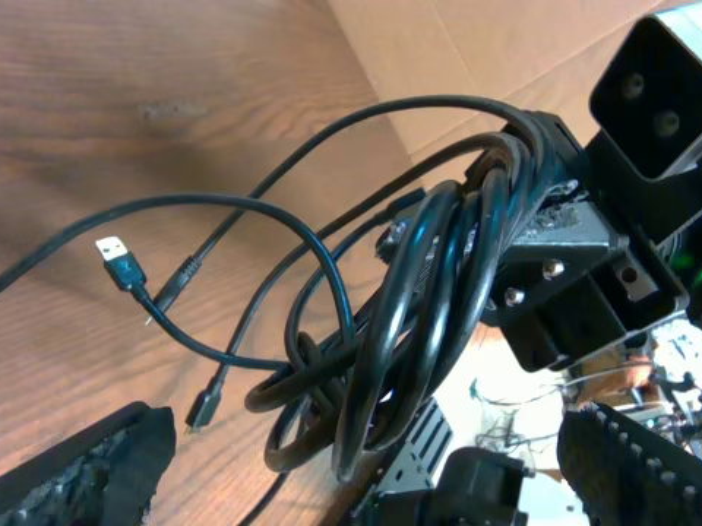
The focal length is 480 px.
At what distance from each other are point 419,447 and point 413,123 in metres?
0.594

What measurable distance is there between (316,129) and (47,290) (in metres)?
0.447

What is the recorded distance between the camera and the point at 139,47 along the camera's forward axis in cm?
48.9

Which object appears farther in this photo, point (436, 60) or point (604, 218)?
point (436, 60)

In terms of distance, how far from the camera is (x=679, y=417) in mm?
1982

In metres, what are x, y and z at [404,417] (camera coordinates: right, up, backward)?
(0.011, -0.032, -0.099)

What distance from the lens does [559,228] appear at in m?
0.162

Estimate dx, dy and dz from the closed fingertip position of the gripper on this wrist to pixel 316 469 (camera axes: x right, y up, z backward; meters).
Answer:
(-0.036, -0.165, -0.362)

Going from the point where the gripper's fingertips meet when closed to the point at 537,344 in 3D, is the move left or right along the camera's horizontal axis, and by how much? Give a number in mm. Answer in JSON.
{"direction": "right", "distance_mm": 75}

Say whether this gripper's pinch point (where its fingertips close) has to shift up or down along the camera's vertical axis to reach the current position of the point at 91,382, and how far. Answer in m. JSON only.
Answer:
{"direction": "down", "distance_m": 0.049}

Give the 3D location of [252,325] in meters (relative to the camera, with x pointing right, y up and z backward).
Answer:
(-0.095, -0.060, -0.464)

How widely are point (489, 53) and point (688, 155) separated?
74.3 cm

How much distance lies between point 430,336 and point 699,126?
0.116 meters

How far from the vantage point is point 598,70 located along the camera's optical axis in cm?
73.5

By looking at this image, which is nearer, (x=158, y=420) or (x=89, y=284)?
(x=158, y=420)

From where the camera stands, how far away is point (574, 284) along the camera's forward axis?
181 millimetres

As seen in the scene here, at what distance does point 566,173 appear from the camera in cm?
17.8

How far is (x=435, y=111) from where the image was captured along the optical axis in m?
0.872

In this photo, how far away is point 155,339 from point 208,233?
12.4 cm

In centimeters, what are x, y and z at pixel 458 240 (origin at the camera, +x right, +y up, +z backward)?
(2.2, 0.5, -9.8)

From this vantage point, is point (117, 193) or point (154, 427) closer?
point (154, 427)

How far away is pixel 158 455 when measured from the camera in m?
0.097

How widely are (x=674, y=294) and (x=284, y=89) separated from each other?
599mm

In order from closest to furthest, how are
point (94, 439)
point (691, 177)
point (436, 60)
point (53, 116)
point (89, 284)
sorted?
point (94, 439)
point (691, 177)
point (89, 284)
point (53, 116)
point (436, 60)

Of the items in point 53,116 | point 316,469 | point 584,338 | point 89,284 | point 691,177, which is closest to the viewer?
point 691,177

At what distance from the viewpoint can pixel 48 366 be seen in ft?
1.049

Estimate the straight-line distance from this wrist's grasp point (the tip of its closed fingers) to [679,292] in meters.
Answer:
0.140
